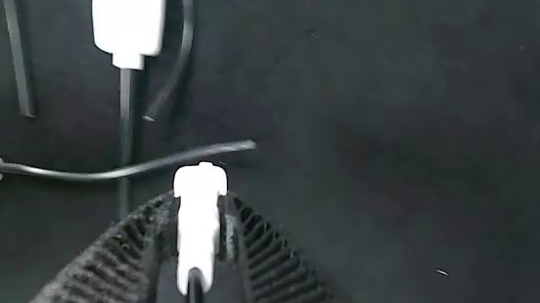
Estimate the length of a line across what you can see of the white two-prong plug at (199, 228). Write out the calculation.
Real size ≈ 1.2 cm
Opposite edges: (177, 228), (219, 228)
Size in pixels = 219 − 177 = 42 px
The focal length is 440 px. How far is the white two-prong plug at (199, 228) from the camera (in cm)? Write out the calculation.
Depth = focal length × real size / size in pixels = 440 × 1.2 / 42 = 12.6 cm
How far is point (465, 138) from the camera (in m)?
0.244
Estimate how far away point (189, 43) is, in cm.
23.0
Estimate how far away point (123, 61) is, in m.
0.217
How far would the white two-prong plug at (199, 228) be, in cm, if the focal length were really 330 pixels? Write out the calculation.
Depth = focal length × real size / size in pixels = 330 × 1.2 / 42 = 9.4 cm
